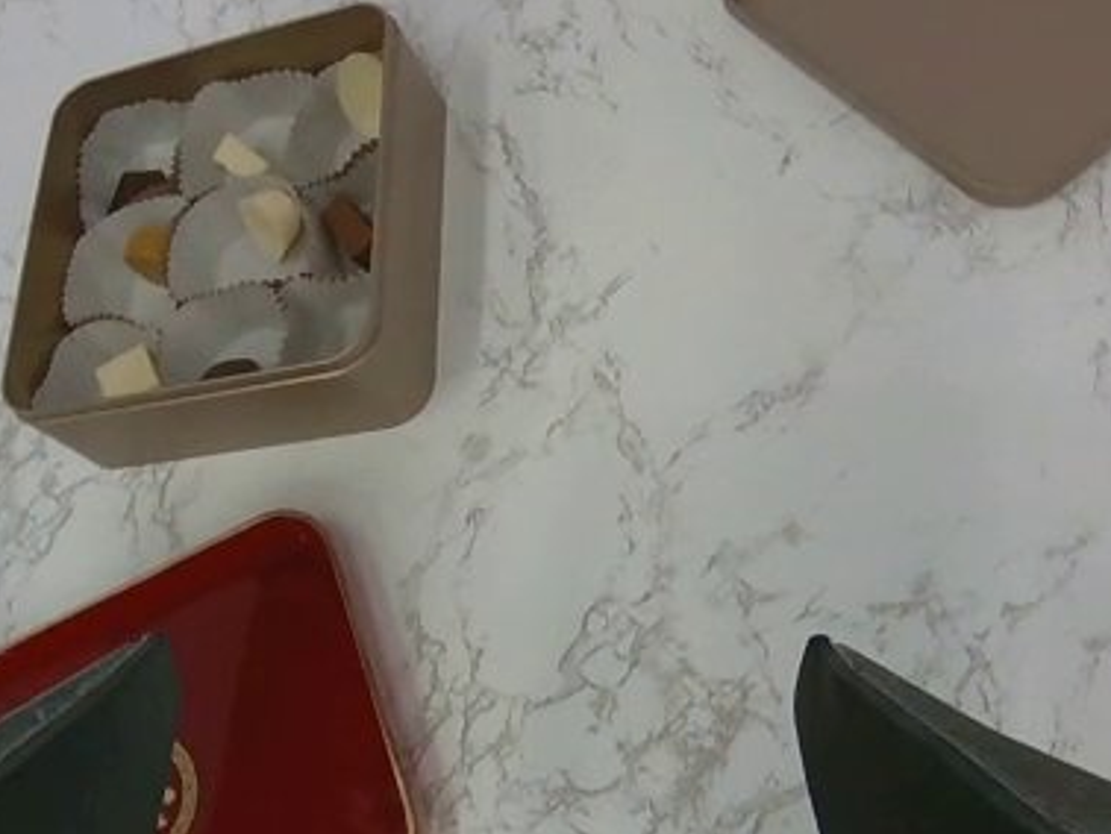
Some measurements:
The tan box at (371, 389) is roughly 19.8 cm across.
